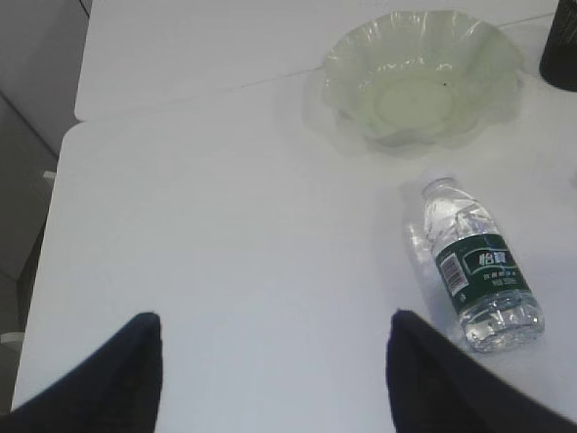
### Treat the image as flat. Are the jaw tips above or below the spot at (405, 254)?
Below.

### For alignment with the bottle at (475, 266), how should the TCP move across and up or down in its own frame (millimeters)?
168 millimeters to the right / 105 millimeters down.

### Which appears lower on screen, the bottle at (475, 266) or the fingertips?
The fingertips.

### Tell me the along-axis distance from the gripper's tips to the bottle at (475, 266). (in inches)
10 inches.

